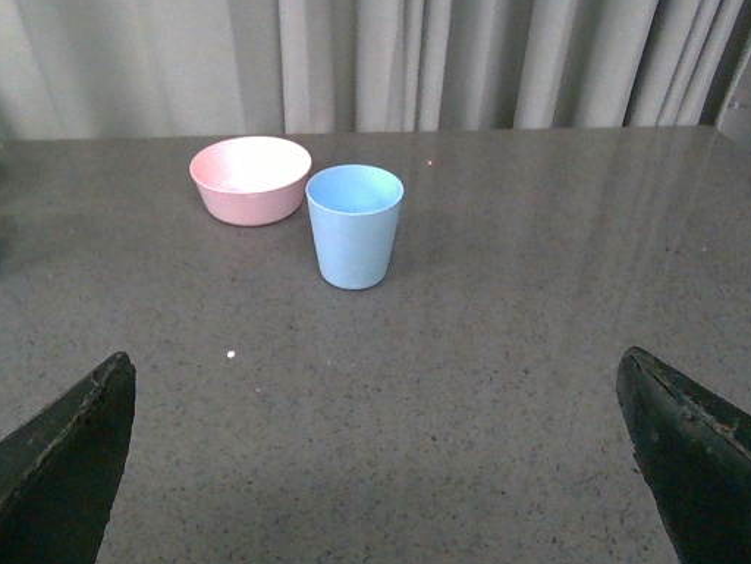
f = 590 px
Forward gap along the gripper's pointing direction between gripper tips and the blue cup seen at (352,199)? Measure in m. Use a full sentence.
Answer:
The approach depth from the fingertips to the blue cup seen at (352,199) is about 0.37 metres.
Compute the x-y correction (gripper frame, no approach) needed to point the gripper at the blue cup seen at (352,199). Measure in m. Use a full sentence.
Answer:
Aligning the claw with the blue cup seen at (352,199) in the gripper's own frame takes 0.01 metres right and 0.15 metres down.
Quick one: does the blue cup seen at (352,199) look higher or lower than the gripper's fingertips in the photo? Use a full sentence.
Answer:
In the photo, the blue cup seen at (352,199) appears higher than the gripper's fingertips.
